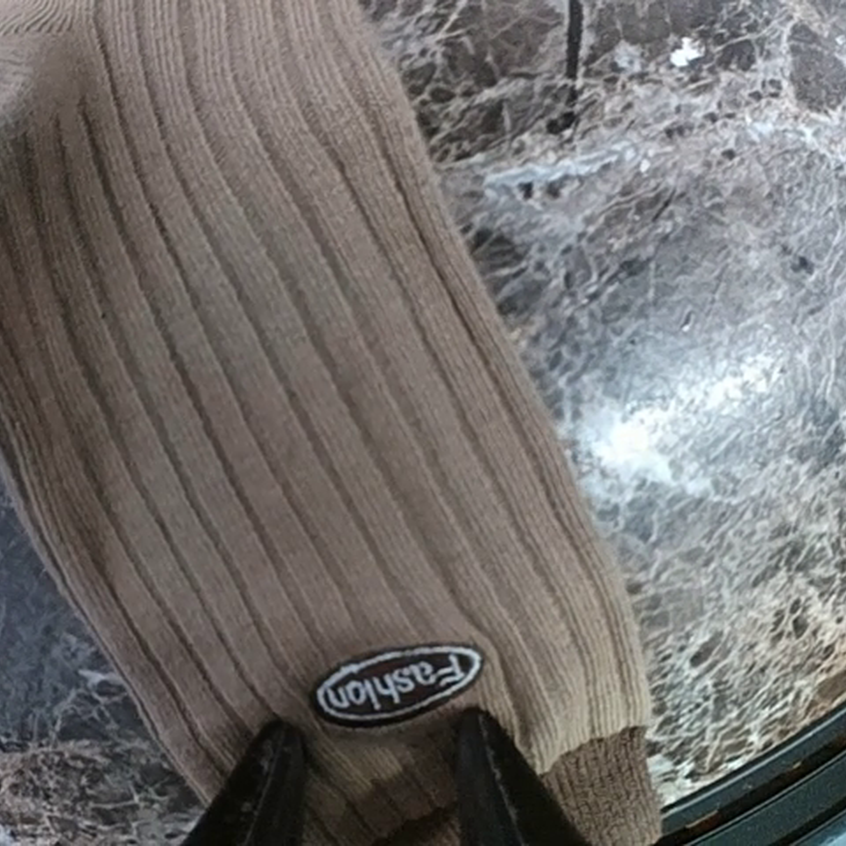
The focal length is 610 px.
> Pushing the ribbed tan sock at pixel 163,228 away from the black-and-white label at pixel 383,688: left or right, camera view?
left
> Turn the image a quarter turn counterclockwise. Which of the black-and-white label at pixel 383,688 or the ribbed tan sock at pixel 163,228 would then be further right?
the black-and-white label
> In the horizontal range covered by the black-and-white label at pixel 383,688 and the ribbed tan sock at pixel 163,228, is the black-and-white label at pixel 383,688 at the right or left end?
right
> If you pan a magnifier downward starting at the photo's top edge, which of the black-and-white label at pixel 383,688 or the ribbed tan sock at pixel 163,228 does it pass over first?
the ribbed tan sock
